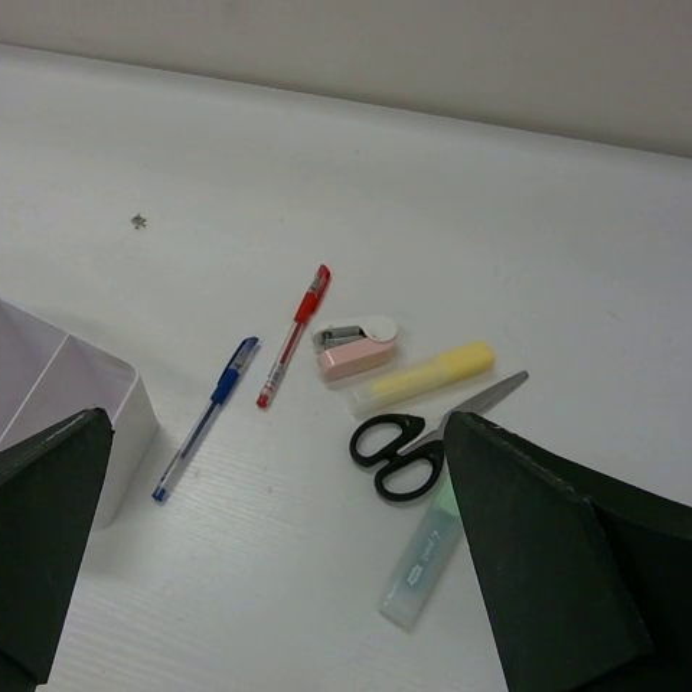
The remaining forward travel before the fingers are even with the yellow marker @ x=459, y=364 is 18.7 centimetres.
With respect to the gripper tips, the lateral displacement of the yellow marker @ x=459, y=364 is 13.8 centimetres to the right.
